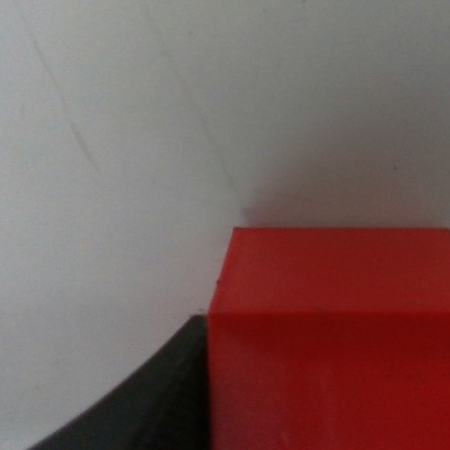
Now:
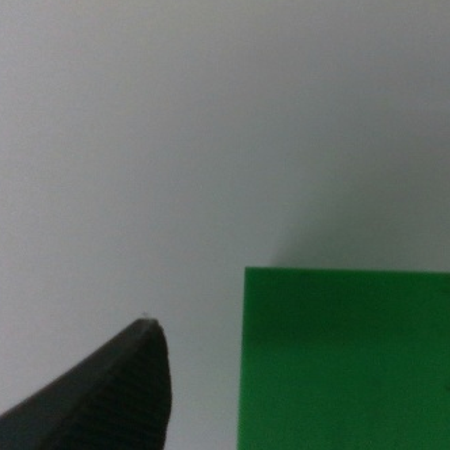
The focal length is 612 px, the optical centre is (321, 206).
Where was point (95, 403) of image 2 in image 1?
on the gripper
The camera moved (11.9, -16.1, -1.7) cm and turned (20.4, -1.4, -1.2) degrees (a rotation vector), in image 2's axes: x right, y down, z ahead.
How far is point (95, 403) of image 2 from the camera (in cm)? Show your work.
Match in image 1: it moves with the camera, so can't triangulate
Depth by eye ≈ 8.5 cm
